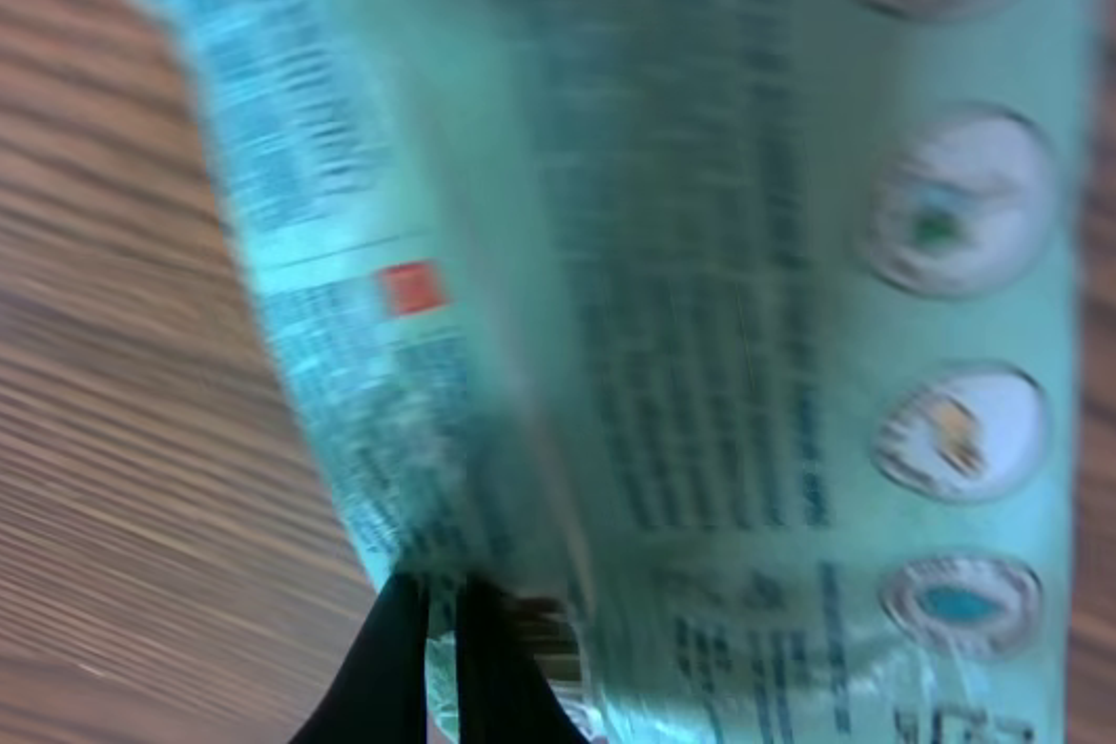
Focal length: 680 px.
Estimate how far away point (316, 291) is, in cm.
8.8
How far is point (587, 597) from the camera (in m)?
0.095
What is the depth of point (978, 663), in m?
0.087
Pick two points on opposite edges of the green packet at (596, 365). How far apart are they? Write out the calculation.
True size: about 9.6 cm
Opposite edges: (278, 365), (1075, 365)
Size in pixels = 1075 - 278 = 797 px
